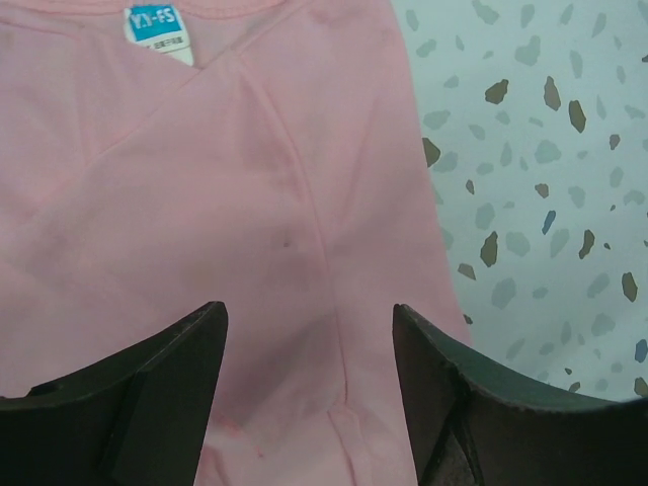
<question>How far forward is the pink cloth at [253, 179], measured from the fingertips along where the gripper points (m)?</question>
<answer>0.07 meters.</answer>
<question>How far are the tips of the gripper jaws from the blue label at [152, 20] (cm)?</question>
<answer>15 centimeters.</answer>
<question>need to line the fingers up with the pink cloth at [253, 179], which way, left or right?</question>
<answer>Left.</answer>
